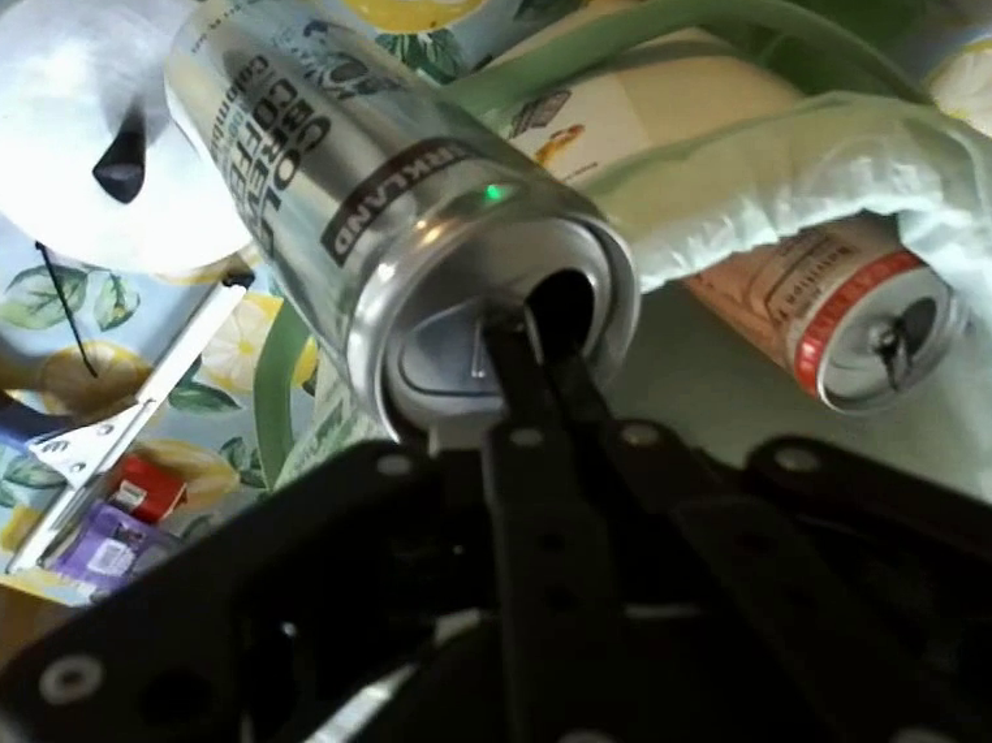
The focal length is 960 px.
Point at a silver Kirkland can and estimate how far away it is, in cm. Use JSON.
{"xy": [417, 230], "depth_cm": 16.5}
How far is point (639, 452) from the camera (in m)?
0.124
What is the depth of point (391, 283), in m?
0.163
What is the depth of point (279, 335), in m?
0.406
